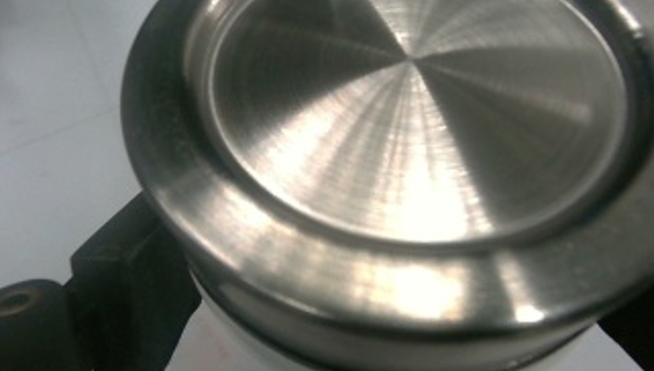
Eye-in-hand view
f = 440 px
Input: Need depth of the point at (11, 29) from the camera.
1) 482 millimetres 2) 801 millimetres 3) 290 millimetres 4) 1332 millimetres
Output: 3)
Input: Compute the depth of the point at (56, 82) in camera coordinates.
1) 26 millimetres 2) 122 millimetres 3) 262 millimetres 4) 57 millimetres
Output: 3)
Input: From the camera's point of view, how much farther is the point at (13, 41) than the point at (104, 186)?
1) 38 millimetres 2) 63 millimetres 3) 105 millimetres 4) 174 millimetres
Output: 2)
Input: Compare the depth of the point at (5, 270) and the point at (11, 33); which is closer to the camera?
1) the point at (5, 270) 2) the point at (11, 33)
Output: 1)
